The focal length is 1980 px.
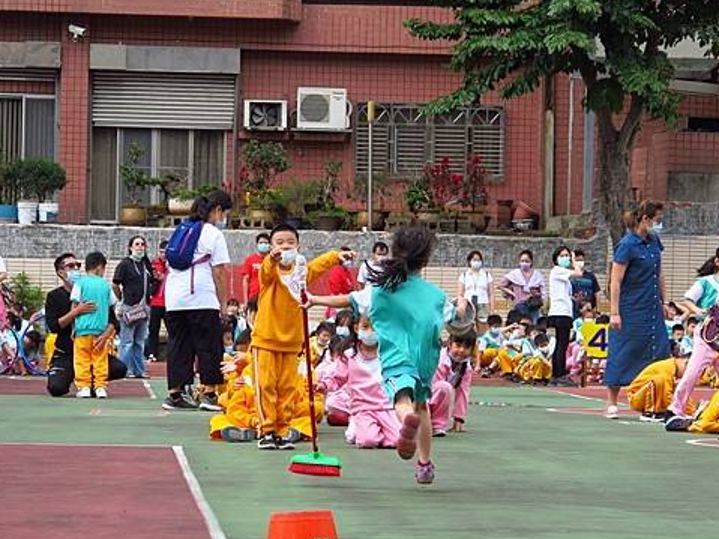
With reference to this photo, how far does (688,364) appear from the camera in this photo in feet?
55.9

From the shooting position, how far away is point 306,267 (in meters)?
14.5

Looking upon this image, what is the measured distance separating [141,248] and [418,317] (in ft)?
43.9

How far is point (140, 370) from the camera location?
984 inches

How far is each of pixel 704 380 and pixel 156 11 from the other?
15.0 metres

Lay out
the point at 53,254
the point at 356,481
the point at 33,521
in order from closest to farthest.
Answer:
the point at 33,521, the point at 356,481, the point at 53,254

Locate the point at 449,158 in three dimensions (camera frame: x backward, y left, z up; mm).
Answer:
(-37162, -1691, 2085)

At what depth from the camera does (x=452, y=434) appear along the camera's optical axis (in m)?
16.4

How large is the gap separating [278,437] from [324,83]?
2270 centimetres

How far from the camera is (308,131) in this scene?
36843 mm

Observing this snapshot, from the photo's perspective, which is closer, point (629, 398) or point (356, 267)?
point (629, 398)

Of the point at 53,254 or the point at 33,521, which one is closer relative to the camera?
the point at 33,521

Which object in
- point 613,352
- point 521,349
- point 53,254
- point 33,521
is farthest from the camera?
point 53,254

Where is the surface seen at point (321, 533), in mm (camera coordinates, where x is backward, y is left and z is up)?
(-8225, 156, -1099)

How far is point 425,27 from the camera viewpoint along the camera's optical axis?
3057 centimetres

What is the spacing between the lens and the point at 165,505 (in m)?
11.0

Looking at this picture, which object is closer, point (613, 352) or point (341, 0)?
point (613, 352)

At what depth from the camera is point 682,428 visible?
1689cm

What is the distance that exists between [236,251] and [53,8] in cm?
659

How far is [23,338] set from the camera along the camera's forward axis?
25.9m

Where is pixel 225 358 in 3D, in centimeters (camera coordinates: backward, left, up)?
(-2260, 152, -101)

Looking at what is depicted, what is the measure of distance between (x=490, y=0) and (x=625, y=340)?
1269 cm

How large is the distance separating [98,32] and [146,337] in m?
11.8
